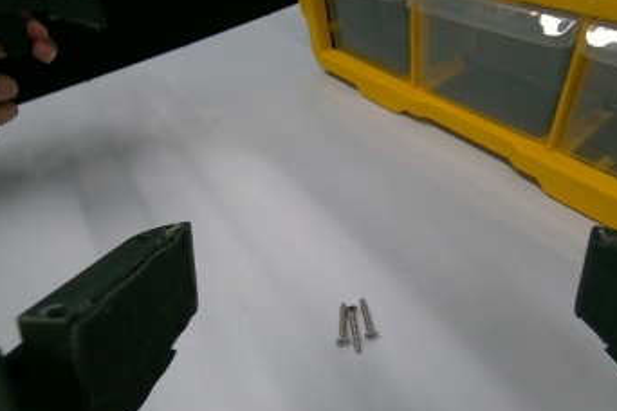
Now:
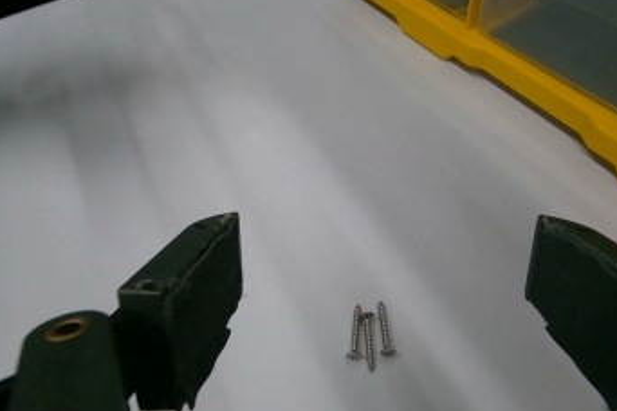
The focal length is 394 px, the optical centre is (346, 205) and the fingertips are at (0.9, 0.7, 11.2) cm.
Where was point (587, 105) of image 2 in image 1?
[508, 135]
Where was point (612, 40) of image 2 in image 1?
[516, 86]
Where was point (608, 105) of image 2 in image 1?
[524, 133]
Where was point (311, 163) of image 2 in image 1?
[294, 198]
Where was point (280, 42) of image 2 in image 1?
[260, 110]
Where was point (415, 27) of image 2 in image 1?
[373, 91]
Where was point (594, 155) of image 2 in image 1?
[520, 173]
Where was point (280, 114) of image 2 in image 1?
[264, 164]
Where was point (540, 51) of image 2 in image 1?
[469, 99]
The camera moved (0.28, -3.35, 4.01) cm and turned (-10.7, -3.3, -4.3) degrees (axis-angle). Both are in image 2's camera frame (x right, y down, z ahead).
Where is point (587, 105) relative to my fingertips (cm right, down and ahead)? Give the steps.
In image 1: (508, 135)
Lens distortion: small
Corrected for the turn = (508, 135) rotated by (10.7, 3.3, 4.3) degrees = (552, 67)
Parallax in y = 67 - 105 = -38 px
Pixels from centre = 67 - 205 = -138 px
Depth = (focal length * move down - pixels from centre * move ahead) / parallax = (394 * (-3.35) - (-138) * 4.01) / (-38) = (-1319.9 - (-553.38)) / (-38) = -766.52 / (-38) = 20.2 cm
Right of the camera ~ 12.5 cm
Down from the camera ~ -5.2 cm
From the fingertips = (right, down, depth) - fingertips = (12.5, -5.2, 20.2) - (0.9, 0.7, 11.2) = (11.6, -5.9, 9.0) cm
Is that point where the fingertips would close? no
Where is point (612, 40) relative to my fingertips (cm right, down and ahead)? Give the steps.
In image 1: (516, 86)
Lens distortion: small
Corrected for the turn = (516, 86) rotated by (10.7, 3.3, 4.3) degrees = (571, 11)
Parallax in x = 571 - 612 = -41 px
Pixels from centre = 571 - 346 = 225 px
Depth = (focal length * move right - pixels from centre * move ahead) / parallax = (394 * 0.28 - 225 * 4.01) / (-41) = (110.32 - 902.25) / (-41) = -791.93 / (-41) = 19.3 cm
Right of the camera ~ 13.2 cm
Down from the camera ~ -8.2 cm
From the fingertips = (right, down, depth) - fingertips = (13.2, -8.2, 19.3) - (0.9, 0.7, 11.2) = (12.3, -8.9, 8.1) cm
Is that point where the fingertips would close? no
